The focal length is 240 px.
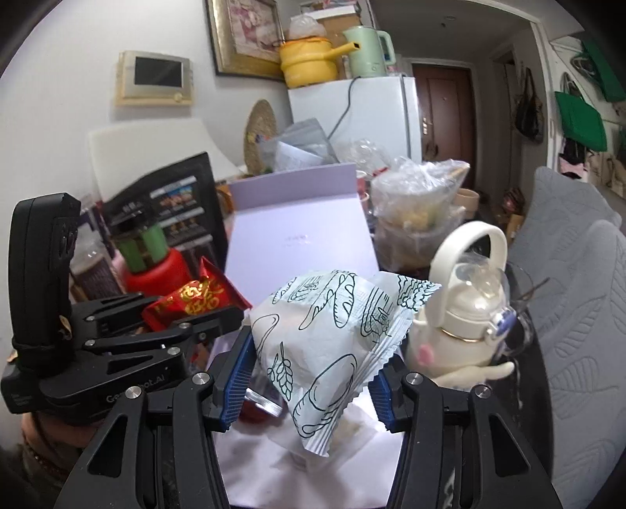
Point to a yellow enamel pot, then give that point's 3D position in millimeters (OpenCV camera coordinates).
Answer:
(306,67), at (-3, -755, 679)

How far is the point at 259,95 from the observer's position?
2.466 ft

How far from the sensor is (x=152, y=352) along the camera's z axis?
95mm

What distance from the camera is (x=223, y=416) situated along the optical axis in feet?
0.207

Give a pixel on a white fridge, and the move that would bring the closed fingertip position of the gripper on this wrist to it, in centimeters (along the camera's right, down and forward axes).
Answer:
[364, 114], offset (20.8, -60.6, 62.1)

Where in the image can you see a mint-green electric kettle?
(367, 53)

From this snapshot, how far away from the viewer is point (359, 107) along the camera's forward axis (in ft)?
2.434

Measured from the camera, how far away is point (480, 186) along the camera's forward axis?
271.1 centimetres

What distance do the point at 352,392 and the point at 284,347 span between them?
0.030 metres

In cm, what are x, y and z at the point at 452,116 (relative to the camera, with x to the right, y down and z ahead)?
(208.4, -217.9, 251.7)

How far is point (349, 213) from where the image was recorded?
375 millimetres

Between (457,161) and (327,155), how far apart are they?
0.276 m

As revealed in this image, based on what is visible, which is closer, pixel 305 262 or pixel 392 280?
pixel 392 280

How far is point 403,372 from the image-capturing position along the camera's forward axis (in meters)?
0.079

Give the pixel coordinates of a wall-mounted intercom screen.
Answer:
[156,76]

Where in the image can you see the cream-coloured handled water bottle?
(465, 325)

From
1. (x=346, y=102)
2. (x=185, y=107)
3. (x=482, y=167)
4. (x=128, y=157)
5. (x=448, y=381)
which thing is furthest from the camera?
(x=482, y=167)

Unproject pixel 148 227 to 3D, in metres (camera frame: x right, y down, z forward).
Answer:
(-0.204, -0.051, 0.257)

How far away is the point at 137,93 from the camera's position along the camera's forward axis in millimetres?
322

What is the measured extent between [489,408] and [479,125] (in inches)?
150.62

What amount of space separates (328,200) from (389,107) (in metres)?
0.625

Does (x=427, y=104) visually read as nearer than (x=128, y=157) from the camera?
No
